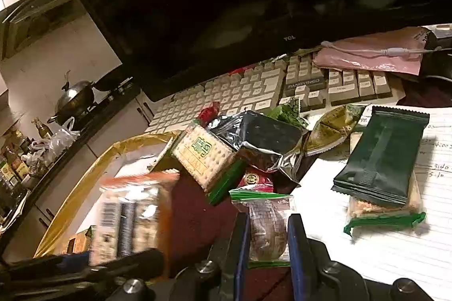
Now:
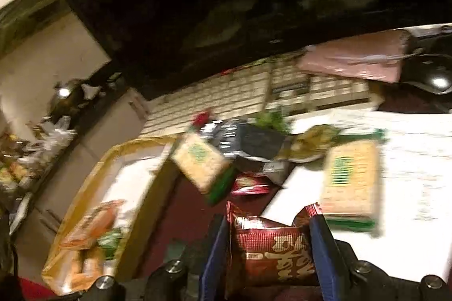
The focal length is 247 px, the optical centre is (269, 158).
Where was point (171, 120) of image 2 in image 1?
[177, 118]
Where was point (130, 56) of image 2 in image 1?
[138, 52]
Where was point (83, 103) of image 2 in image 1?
[91, 106]
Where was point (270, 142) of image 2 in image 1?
[282, 134]
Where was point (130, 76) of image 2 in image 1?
[138, 76]
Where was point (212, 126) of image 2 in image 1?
[220, 121]
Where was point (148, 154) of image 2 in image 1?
[151, 152]
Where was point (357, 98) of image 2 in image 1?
[378, 92]
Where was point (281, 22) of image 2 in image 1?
[296, 17]
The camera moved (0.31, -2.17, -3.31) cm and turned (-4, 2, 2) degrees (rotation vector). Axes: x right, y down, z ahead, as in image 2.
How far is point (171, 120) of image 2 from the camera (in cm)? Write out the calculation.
In image 1: (177, 118)
Lens distortion: too large to triangulate
Estimated depth ≈ 42.4 cm
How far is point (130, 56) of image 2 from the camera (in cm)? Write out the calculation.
In image 1: (138, 52)
Lens distortion: too large to triangulate
Estimated depth ≈ 43.0 cm
